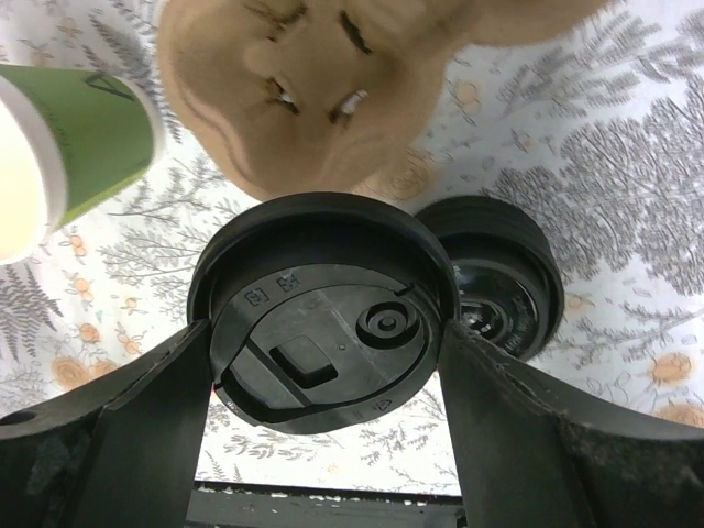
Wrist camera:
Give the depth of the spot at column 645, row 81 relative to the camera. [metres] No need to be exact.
0.22 m
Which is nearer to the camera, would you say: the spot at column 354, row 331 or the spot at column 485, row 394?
The spot at column 485, row 394
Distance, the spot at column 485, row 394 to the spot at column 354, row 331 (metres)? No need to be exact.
0.05 m
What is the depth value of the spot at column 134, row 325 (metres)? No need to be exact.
0.35 m
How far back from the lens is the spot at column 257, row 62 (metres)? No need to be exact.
0.23 m
